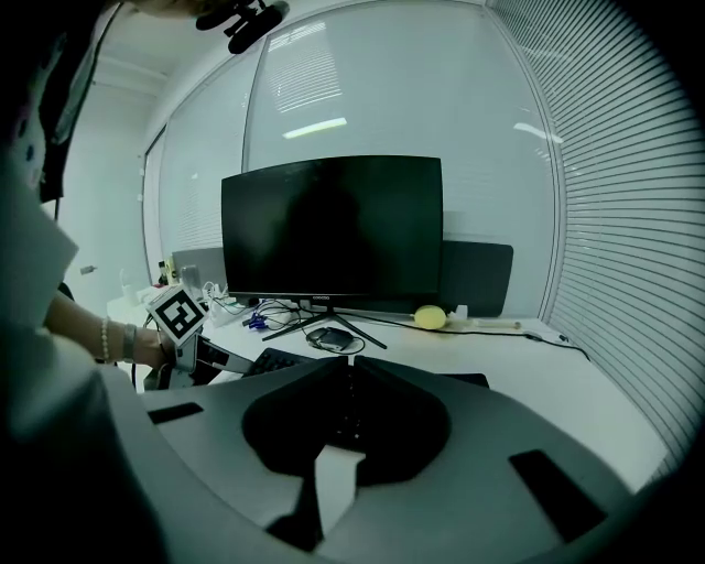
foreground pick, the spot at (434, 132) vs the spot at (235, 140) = spot at (434, 132)
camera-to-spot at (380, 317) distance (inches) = 21
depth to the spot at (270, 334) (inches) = 18
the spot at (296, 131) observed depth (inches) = 20
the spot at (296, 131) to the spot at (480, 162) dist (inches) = 27
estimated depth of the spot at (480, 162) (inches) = 16
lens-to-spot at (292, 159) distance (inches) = 22
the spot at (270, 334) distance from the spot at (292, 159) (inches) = 25
